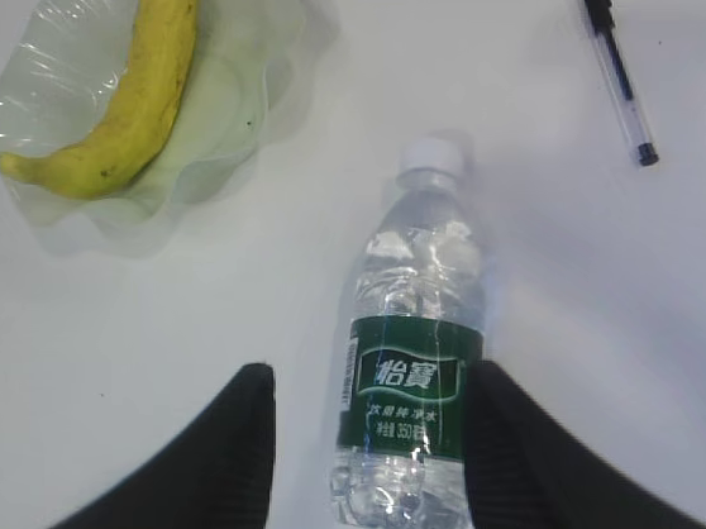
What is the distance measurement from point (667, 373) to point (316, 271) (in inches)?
7.06

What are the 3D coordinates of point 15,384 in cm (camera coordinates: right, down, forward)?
(-21.0, 7.4, 39.6)

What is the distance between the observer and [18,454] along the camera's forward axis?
1.239ft

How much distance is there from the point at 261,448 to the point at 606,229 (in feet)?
0.803

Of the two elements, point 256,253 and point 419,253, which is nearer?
point 419,253

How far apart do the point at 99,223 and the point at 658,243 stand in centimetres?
33.7

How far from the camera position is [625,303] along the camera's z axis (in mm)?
289

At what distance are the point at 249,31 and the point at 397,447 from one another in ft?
0.972

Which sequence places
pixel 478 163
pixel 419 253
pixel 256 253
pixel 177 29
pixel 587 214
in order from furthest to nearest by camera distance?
pixel 177 29
pixel 256 253
pixel 478 163
pixel 587 214
pixel 419 253

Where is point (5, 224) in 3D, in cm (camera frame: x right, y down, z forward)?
(-24.7, -2.9, 44.7)

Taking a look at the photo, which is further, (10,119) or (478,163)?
(10,119)

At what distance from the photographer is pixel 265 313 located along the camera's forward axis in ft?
1.154

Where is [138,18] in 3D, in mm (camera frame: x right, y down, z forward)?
(-139, -160, 401)

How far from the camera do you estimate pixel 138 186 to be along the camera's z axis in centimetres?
40.8

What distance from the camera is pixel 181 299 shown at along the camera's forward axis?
1.228ft

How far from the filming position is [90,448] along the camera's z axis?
36.2 cm

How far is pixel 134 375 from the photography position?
36.8 cm

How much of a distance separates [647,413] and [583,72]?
178mm

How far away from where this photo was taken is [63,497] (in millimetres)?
357

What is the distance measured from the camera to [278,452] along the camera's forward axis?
323mm

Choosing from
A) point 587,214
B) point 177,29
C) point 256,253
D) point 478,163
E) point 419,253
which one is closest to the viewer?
point 419,253

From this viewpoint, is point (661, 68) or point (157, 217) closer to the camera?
point (661, 68)

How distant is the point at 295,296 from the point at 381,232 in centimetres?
7.8
